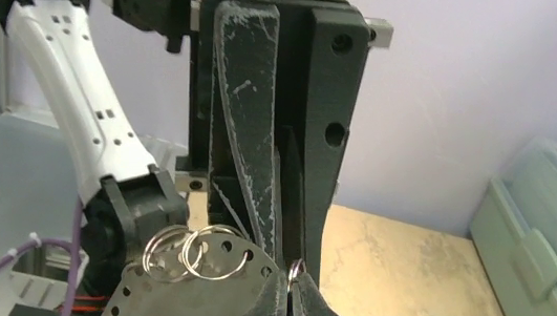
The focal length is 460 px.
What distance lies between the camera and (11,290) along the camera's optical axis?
1.489ft

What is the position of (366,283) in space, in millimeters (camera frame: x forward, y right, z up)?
(624, 124, -176)

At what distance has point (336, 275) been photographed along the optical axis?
2.029ft

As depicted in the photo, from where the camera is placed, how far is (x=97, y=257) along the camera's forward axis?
41.8 cm

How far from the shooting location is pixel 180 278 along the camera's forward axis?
0.524 feet

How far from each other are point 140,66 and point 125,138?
287 mm

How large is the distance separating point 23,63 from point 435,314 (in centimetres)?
68.6

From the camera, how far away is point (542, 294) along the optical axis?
56.6 centimetres

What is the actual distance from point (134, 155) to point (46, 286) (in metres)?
0.172

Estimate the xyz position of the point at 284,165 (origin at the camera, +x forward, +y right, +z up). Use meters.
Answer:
(0.176, 0.003, -0.003)

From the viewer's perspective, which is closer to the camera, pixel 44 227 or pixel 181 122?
pixel 44 227

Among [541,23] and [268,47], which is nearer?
[268,47]

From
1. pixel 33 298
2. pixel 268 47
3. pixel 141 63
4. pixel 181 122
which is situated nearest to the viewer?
pixel 268 47

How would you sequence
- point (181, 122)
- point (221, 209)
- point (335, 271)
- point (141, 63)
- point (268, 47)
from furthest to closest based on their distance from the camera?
point (181, 122)
point (141, 63)
point (335, 271)
point (221, 209)
point (268, 47)

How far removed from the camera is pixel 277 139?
0.177m

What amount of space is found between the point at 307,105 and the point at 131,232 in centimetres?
28.0

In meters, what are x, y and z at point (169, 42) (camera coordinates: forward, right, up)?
(0.297, -0.069, 0.073)

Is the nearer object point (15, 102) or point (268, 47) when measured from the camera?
point (268, 47)

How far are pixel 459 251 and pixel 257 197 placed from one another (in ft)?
2.261

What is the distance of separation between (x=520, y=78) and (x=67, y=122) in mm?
619

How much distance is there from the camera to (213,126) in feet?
0.611

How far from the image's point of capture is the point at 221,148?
19.1 centimetres

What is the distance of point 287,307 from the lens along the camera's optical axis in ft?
0.364
